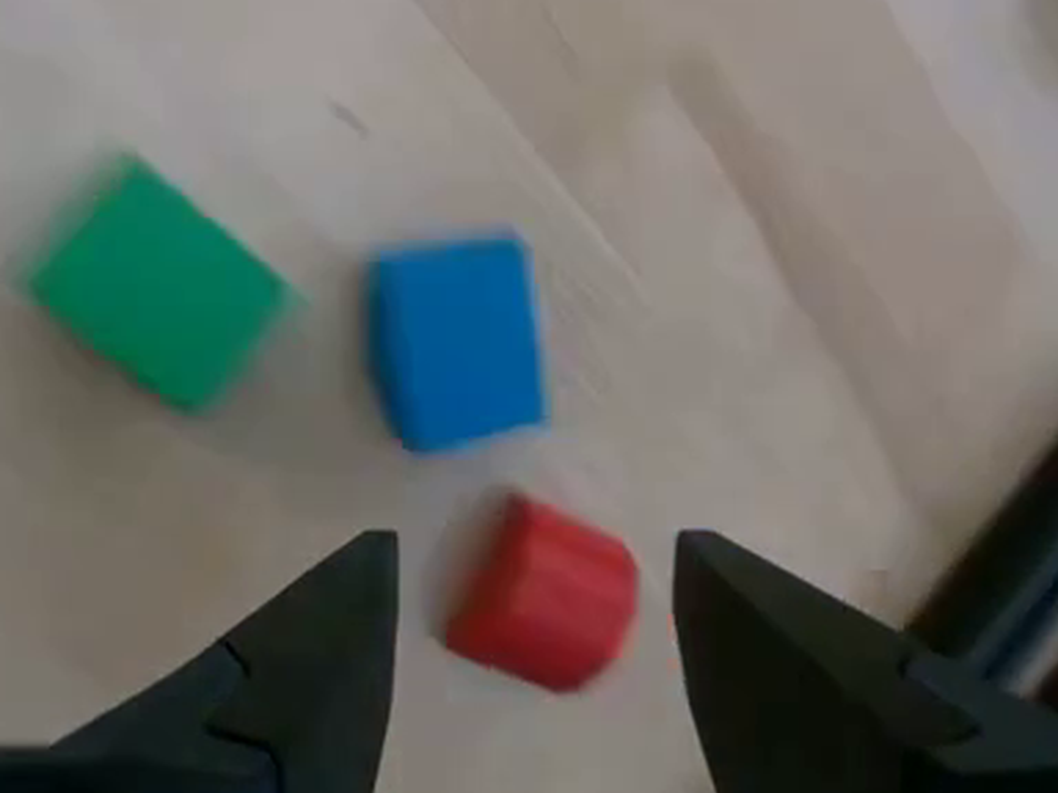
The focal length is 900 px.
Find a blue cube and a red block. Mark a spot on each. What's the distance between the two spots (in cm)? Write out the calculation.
Blue cube: pixel (458, 340), depth ≈ 17.2 cm
Red block: pixel (546, 593), depth ≈ 18.4 cm
Gap in the image plane ≈ 5.4 cm
Depth gap = 18.4 - 17.2 = 1.2 cm
Total distance = √(gap in the image plane² + depth gap²) = √(5.4² + 1.2²) = 5.5 cm
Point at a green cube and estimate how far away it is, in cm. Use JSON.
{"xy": [155, 282], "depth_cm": 15.4}
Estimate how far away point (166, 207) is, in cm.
15.3
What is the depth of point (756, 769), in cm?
8.2
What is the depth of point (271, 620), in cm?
7.8
